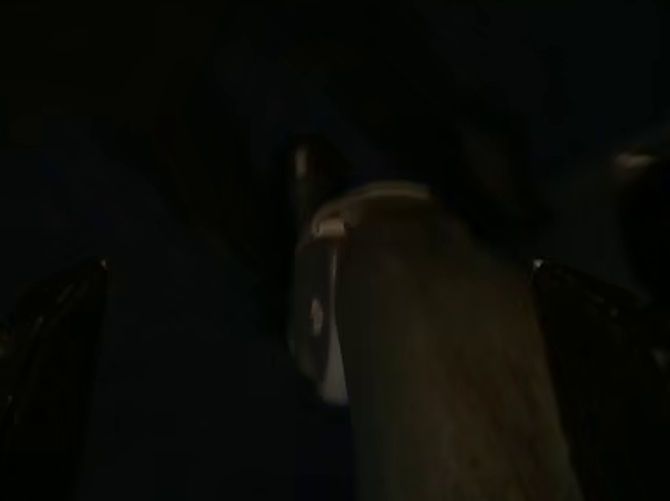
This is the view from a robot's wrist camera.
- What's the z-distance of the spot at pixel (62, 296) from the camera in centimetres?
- 8.9cm.
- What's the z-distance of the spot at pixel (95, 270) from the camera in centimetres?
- 9.9cm.
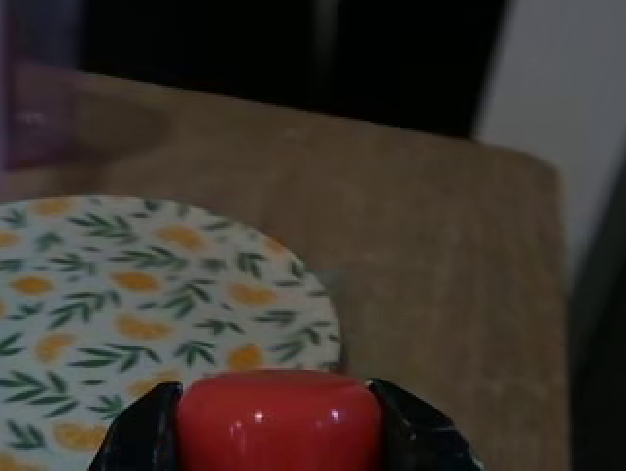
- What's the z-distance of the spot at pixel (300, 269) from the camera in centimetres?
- 38.8cm.
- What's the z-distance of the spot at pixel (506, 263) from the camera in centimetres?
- 44.4cm.
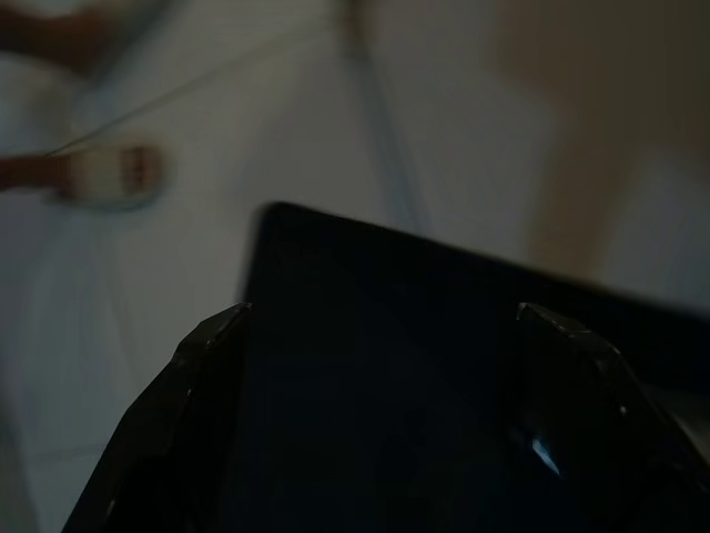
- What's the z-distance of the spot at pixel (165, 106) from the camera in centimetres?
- 81.9cm.
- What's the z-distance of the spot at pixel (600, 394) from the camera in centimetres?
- 7.6cm.
